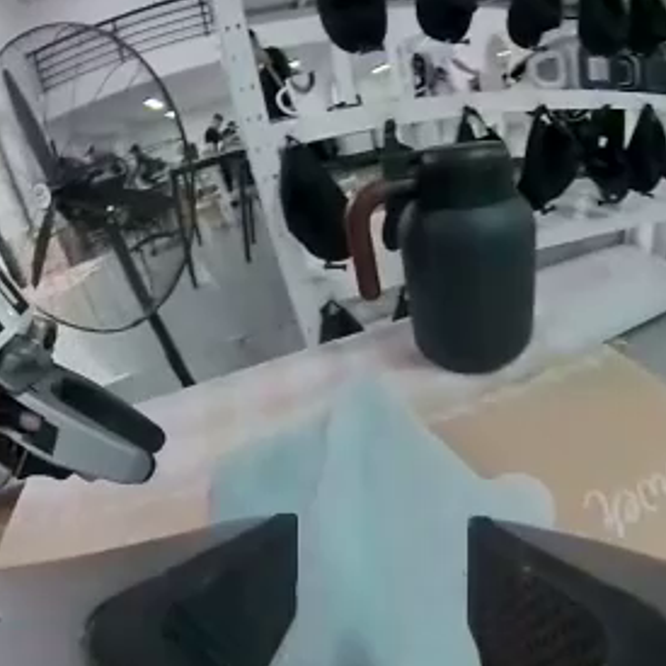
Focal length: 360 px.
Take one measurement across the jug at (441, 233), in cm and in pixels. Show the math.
True size ≈ 21.5 cm
Edge pixels: (428, 151), (465, 371)
Apparent size = √((465 − 428)² + (371 − 151)²) = 223 px
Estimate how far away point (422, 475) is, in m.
0.28
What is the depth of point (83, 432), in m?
0.18
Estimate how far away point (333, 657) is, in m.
0.17
